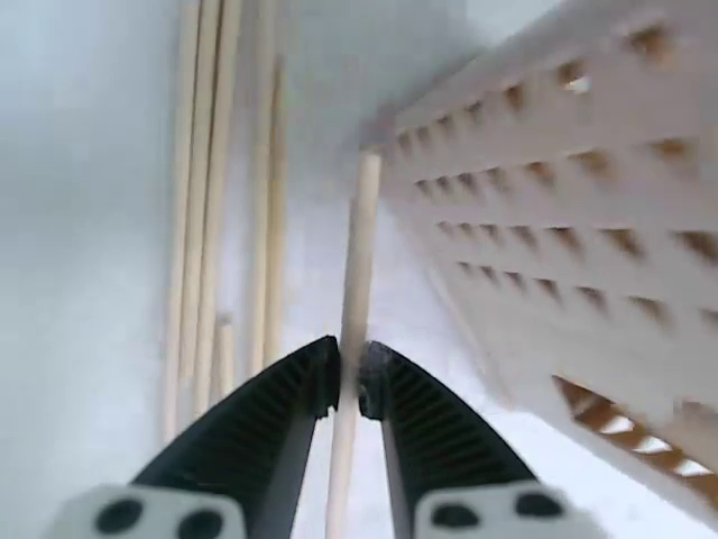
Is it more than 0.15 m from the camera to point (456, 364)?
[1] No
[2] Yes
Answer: 2
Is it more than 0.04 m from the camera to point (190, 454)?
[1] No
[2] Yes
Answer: 2
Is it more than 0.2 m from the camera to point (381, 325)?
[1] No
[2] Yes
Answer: 2
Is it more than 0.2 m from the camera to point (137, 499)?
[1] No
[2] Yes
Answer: 1
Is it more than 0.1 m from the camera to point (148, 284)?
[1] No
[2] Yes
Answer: 2
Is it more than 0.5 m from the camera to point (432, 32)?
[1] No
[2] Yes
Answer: 1
